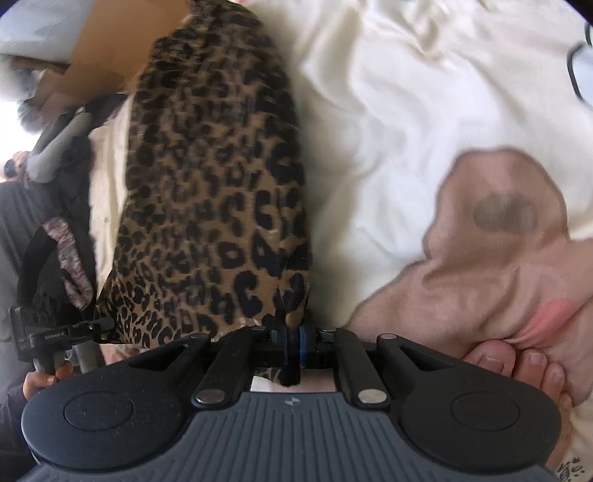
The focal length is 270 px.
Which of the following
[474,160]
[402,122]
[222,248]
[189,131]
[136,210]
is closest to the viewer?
[474,160]

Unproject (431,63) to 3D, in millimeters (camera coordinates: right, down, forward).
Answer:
(80, -109, 117)

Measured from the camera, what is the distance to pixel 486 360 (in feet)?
0.334

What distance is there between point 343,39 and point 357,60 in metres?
0.026

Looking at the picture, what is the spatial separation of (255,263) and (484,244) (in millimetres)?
135

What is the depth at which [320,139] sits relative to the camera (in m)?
0.165

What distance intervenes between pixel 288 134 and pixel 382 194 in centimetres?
6.6

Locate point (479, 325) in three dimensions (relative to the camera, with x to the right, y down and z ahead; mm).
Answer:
(90, 36, 107)

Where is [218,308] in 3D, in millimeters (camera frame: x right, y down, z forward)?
(-59, 45, 210)

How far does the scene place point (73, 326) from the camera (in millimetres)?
289

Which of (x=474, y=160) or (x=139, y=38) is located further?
(x=139, y=38)

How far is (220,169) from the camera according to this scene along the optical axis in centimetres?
20.2

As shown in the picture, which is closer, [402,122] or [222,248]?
[402,122]

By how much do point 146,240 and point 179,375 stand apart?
11.38 inches

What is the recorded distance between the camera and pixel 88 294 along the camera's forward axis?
0.455 meters

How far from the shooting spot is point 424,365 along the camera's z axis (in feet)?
0.230

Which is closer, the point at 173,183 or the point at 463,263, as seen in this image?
the point at 463,263

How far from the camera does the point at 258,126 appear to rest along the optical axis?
0.538ft

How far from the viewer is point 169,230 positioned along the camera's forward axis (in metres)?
0.267

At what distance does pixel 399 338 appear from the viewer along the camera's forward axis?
87mm

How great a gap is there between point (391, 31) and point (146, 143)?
283 mm

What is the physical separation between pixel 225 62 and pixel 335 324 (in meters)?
0.220

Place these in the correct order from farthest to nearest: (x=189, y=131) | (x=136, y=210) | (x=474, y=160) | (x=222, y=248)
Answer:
(x=136, y=210), (x=189, y=131), (x=222, y=248), (x=474, y=160)
